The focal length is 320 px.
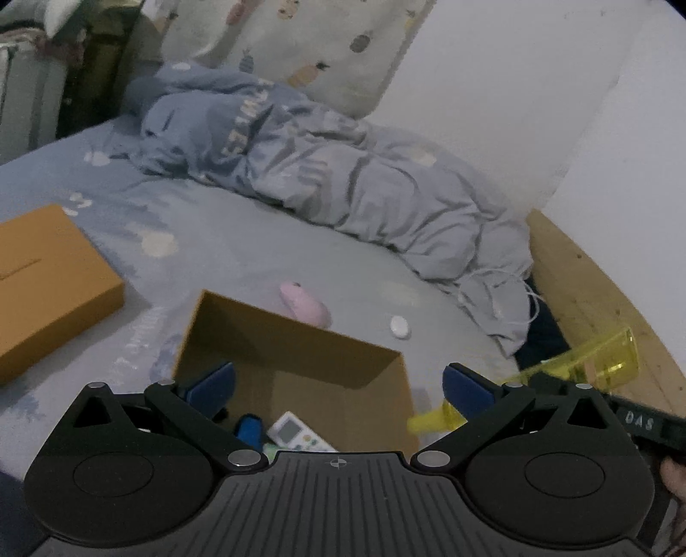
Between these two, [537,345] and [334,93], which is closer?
[537,345]

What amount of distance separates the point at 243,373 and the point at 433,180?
3.003 feet

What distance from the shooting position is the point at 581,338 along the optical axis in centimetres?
96.1

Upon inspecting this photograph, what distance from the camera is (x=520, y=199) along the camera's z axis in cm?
140.7

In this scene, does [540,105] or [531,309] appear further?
[540,105]

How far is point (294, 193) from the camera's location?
809mm

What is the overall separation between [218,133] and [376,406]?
30.41 inches

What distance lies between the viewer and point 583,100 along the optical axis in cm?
105.9

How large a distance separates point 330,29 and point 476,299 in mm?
1177

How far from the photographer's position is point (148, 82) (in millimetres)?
860

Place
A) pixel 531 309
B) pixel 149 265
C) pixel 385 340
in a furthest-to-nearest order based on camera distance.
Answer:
pixel 531 309, pixel 385 340, pixel 149 265

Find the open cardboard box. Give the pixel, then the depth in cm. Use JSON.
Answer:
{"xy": [296, 364], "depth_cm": 45.9}

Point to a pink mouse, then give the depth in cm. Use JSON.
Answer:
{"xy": [305, 306], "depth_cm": 57.8}

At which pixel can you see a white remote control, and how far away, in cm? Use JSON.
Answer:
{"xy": [300, 433], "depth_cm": 38.7}

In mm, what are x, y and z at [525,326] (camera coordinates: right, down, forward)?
(621, 127, 944)

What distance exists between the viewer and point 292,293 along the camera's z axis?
23.18 inches

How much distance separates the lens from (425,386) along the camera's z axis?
0.61 m

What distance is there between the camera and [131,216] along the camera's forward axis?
21.57 inches

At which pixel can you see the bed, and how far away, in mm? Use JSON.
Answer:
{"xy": [240, 240], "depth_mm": 673}

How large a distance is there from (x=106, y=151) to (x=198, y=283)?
0.56 metres

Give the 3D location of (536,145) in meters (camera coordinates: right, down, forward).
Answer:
(0.959, -0.698, 1.244)
